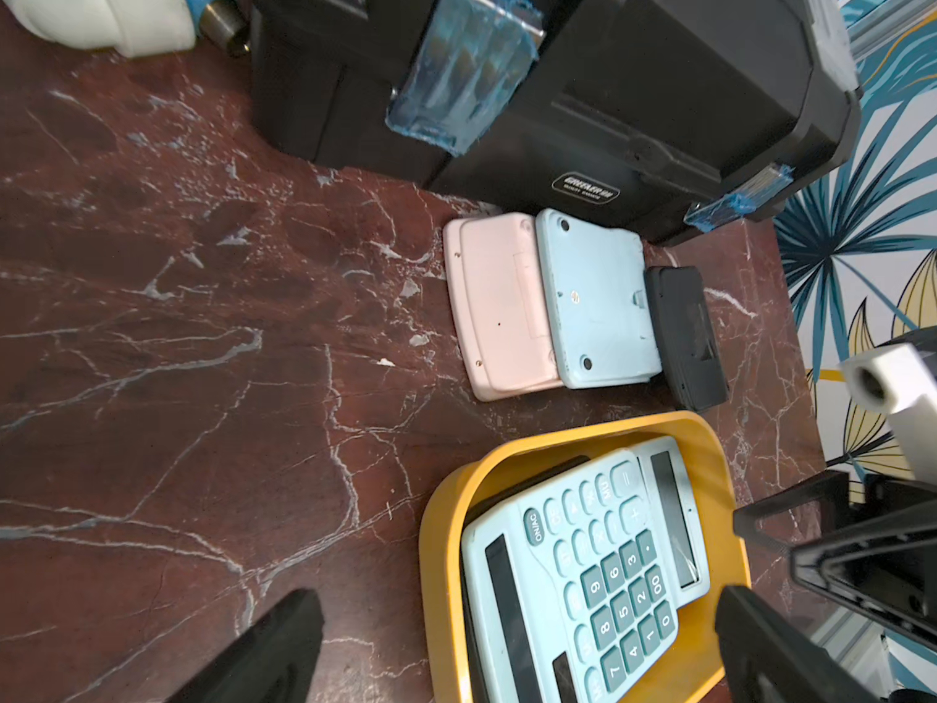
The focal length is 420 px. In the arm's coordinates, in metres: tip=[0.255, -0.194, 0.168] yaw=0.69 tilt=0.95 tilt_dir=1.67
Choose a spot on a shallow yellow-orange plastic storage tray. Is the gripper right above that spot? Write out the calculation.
Shallow yellow-orange plastic storage tray: at (689, 668)
Spot straight below the gripper: (332, 543)
Error right in the picture ≈ 0.217 m
Error up in the picture ≈ -0.082 m
Picture right, in the arm's axes = (cos(yaw), sin(yaw)) = (cos(0.69), sin(0.69)) = (0.771, 0.637)
Picture up, in the arm's axes = (-sin(yaw), cos(yaw)) = (-0.637, 0.771)
Move = error right × picture right + error up × picture up = 0.217 × (0.771, 0.637) + (-0.082) × (-0.637, 0.771) = (0.220, 0.075) m
Goal = tip + move = (0.255, -0.194) + (0.220, 0.075) = (0.475, -0.119) m
Length of the move = √(0.220² + 0.075²) = 0.232 m
Lined up (within 0.02 m)? 0.232 ≥ 0.02, so no
